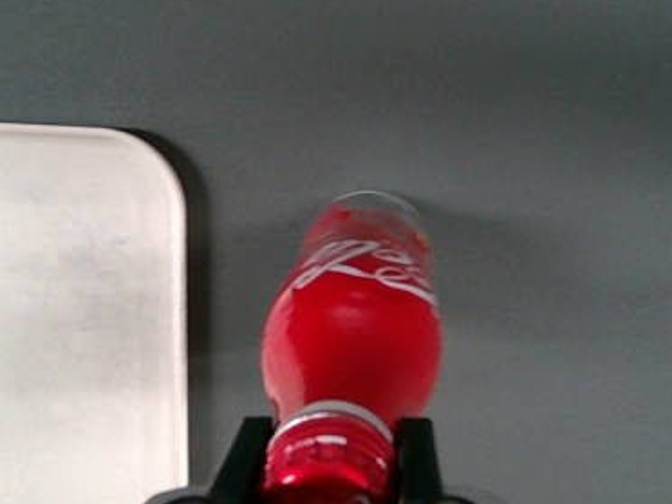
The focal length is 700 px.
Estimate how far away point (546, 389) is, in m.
0.31
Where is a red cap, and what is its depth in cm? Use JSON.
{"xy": [327, 497], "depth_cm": 12.2}
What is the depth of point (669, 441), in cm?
31.6
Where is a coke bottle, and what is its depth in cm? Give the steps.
Pixel: (351, 349)
Endpoints: (265, 385), (431, 391)
Apparent size = √((431 - 265)² + (391 - 385)²) = 166 px
Actual size ≈ 4.1 cm
Distance = focal length × actual size / apparent size = 700 × 4.1 / 166 = 17.3 cm
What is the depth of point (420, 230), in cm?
26.8
